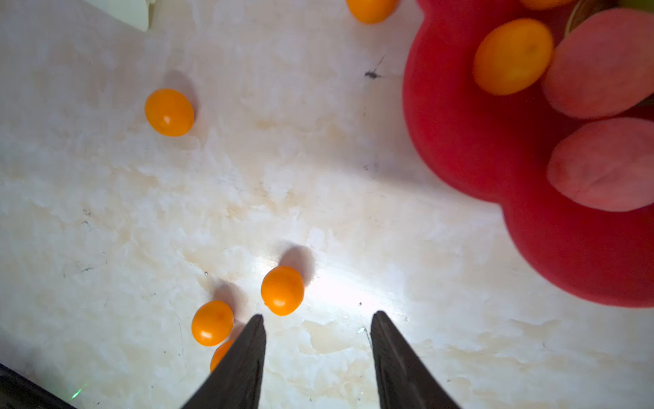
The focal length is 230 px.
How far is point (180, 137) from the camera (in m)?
0.196
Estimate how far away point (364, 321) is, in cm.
18.2
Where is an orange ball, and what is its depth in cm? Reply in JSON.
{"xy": [212, 324], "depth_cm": 18.4}
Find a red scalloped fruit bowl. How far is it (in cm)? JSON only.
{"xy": [487, 139], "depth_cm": 12.7}
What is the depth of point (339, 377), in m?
0.194
